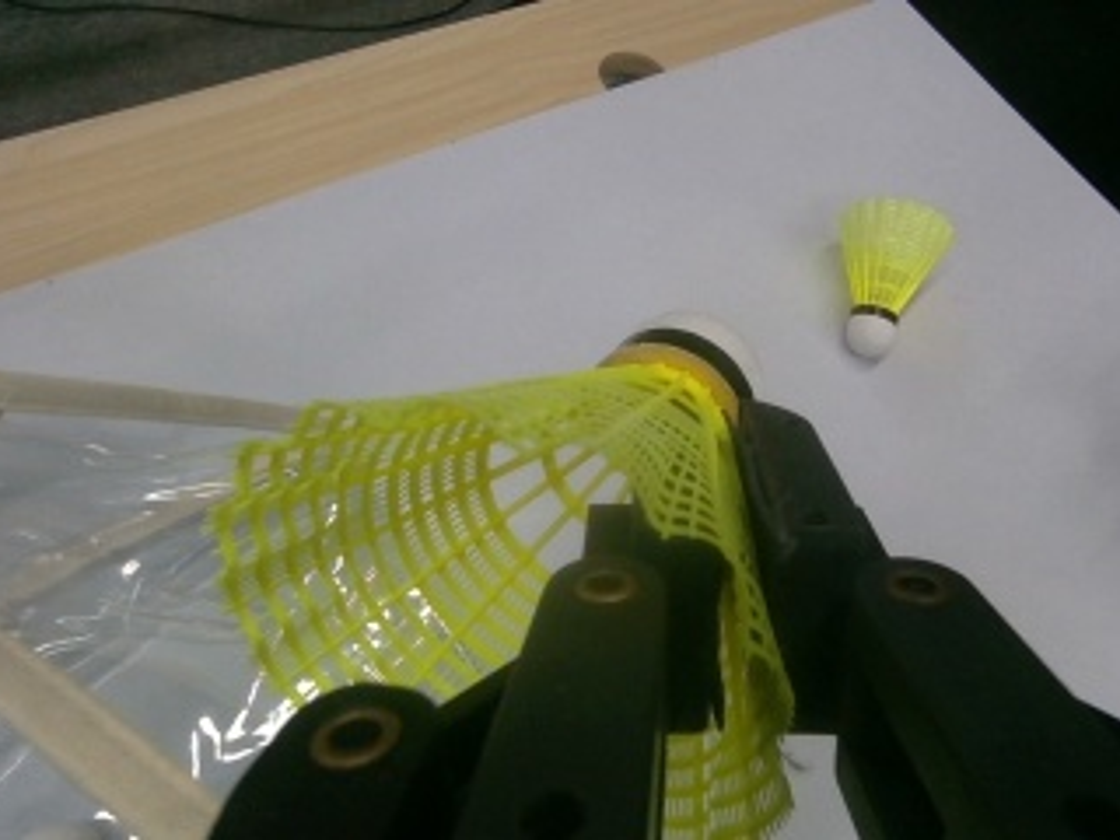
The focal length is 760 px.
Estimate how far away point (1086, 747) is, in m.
0.051
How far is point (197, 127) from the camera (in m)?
0.404
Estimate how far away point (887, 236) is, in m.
0.410
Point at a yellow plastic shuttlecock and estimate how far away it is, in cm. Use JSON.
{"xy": [894, 229], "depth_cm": 40.9}
